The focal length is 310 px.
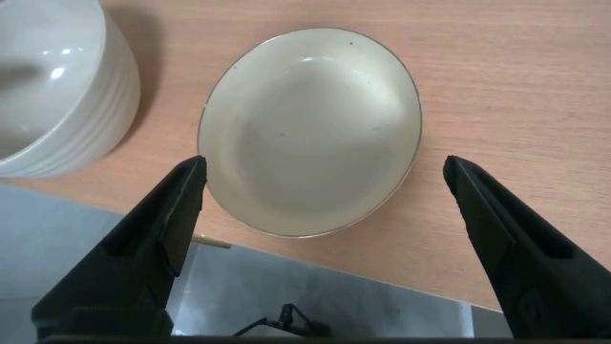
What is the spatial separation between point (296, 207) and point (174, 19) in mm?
247

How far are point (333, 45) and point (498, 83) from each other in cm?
12.1

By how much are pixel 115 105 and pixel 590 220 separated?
0.311 metres

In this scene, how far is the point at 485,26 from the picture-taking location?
23.9 centimetres

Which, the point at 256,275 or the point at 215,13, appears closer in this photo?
the point at 215,13

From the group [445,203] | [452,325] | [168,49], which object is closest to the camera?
[445,203]

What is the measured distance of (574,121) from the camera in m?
0.196

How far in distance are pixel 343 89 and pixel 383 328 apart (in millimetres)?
804

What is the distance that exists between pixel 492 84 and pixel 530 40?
48 mm

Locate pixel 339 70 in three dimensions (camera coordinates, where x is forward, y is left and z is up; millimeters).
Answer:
(241, -26, 79)

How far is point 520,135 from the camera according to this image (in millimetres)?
200

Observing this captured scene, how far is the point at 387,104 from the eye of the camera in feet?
0.722

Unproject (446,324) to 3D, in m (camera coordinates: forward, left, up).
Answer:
(0.800, -0.363, -0.391)

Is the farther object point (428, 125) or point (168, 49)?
point (168, 49)

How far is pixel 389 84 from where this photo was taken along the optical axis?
22.1 cm

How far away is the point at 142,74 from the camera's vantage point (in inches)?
11.58

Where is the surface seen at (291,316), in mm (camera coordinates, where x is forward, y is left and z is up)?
(913, 39, -423)

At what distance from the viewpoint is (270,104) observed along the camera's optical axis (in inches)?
9.82

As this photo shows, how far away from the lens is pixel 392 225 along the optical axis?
19.4 centimetres

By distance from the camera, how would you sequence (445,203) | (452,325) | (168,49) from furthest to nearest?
(452,325) → (168,49) → (445,203)

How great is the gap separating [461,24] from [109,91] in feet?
0.879

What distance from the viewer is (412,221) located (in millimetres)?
192
